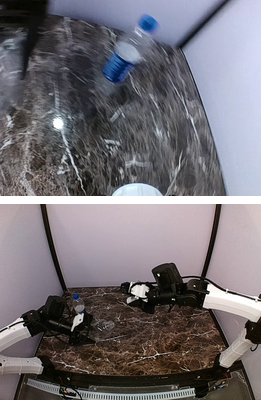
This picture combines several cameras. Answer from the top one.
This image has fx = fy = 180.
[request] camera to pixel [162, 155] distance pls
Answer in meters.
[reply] ~0.461 m
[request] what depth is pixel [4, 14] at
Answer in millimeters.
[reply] ~154 mm
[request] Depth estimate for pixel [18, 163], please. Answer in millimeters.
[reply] ~294 mm
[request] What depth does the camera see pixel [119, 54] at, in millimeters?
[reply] ~361 mm
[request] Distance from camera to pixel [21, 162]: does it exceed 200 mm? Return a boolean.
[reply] True
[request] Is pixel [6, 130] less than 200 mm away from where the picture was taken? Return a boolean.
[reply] False
